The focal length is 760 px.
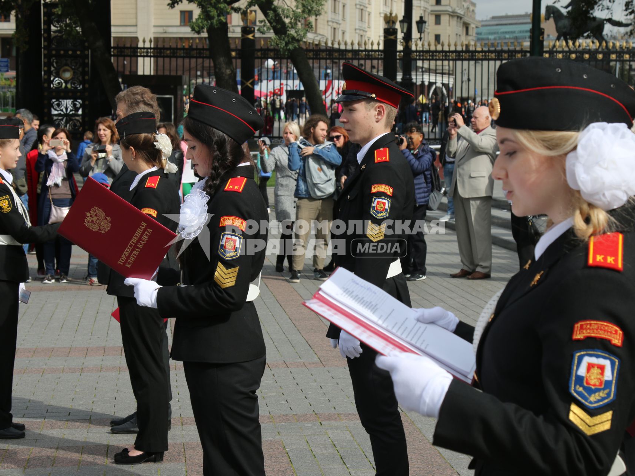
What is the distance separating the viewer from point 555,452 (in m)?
1.57

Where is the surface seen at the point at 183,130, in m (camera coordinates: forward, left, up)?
(3.25, 0.57, 0.46)

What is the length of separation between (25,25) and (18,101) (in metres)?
1.96

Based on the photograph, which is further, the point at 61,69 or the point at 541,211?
the point at 61,69

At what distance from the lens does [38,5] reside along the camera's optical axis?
18.2 m

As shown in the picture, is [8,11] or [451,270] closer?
[451,270]

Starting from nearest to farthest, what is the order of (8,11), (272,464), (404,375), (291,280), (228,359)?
1. (404,375)
2. (228,359)
3. (272,464)
4. (291,280)
5. (8,11)

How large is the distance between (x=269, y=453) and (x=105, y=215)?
1852mm

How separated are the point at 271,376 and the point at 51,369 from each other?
5.92 ft

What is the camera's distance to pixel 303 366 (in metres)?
6.26

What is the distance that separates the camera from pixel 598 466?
5.21 ft

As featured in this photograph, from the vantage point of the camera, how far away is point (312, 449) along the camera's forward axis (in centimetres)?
453

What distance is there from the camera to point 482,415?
5.32ft

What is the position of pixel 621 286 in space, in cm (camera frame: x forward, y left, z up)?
(160, -64, -10)

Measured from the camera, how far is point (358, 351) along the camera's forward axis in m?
3.48

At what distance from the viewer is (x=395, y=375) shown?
67.6 inches

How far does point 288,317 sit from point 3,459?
400 centimetres

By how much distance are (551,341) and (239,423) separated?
1.73 m

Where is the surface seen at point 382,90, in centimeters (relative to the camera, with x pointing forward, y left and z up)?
(381, -32, 74)

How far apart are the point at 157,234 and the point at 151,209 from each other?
1004mm

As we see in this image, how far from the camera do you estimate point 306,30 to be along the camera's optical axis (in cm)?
1794

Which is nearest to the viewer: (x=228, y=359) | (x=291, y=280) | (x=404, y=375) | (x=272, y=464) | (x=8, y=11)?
(x=404, y=375)

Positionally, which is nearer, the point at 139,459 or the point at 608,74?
the point at 608,74
